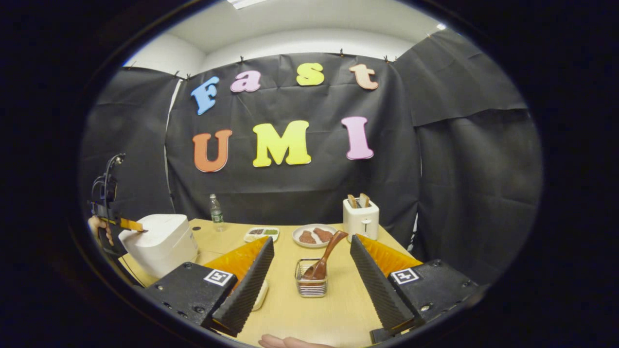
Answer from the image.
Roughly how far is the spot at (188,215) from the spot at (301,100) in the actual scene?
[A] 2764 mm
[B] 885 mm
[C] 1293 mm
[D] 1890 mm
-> C
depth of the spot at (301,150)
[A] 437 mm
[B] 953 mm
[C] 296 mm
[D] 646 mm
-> B
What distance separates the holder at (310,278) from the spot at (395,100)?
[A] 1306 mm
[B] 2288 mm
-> A
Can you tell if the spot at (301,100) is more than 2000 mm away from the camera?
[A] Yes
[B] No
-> B
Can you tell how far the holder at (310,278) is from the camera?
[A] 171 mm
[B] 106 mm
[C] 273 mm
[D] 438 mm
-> C
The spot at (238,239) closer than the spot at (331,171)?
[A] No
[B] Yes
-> B
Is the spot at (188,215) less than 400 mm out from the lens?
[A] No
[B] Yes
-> A
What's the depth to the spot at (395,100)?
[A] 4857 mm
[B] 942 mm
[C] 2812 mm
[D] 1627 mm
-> B
